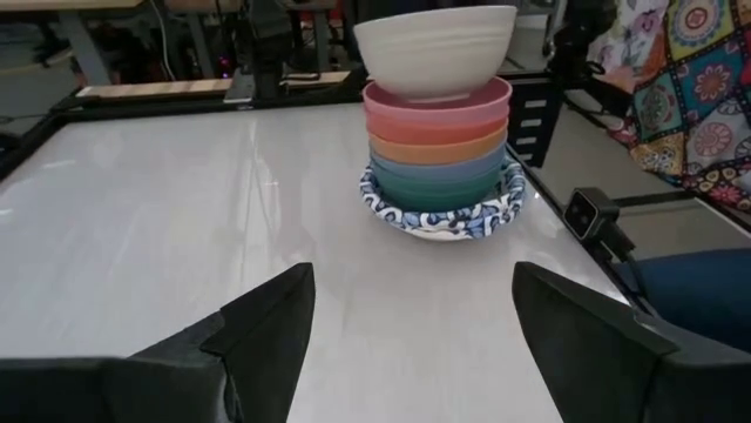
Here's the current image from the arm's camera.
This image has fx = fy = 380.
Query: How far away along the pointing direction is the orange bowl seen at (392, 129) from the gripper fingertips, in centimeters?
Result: Around 28.1 cm forward.
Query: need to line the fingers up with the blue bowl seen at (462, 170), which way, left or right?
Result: Pretty sure it's right.
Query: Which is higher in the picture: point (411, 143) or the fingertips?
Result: In the picture, point (411, 143) appears higher than the fingertips.
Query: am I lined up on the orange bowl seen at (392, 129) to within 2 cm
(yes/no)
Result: Yes.
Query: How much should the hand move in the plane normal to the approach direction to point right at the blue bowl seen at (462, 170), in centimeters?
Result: The gripper should go 7.0 cm right and 3.0 cm down.
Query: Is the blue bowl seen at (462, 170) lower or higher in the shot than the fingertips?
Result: In the shot, the blue bowl seen at (462, 170) appears higher than the fingertips.
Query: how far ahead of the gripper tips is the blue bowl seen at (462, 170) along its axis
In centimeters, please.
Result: Roughly 26.8 cm.
